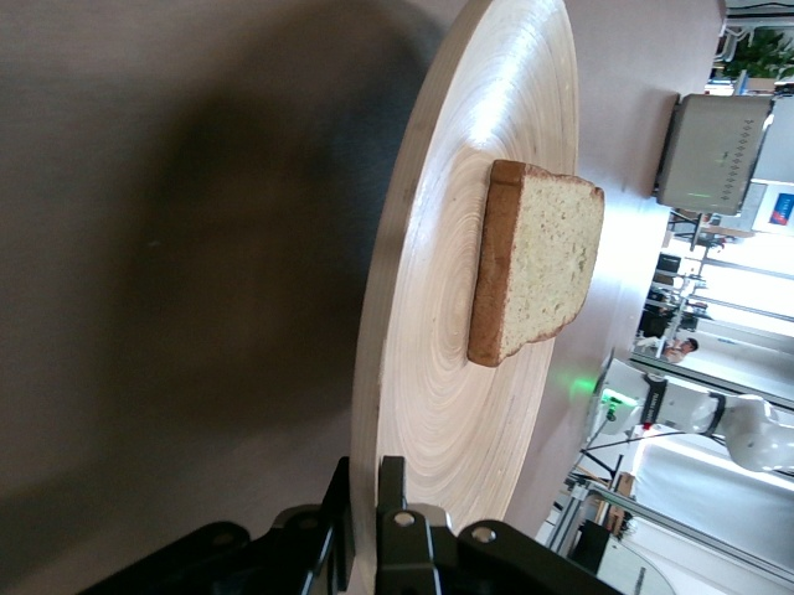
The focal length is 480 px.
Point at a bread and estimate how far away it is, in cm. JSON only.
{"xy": [544, 217], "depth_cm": 27.0}
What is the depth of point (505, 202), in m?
0.25
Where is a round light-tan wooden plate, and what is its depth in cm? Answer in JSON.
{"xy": [498, 98], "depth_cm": 22.3}
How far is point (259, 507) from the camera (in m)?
0.21
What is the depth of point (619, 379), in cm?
117.6
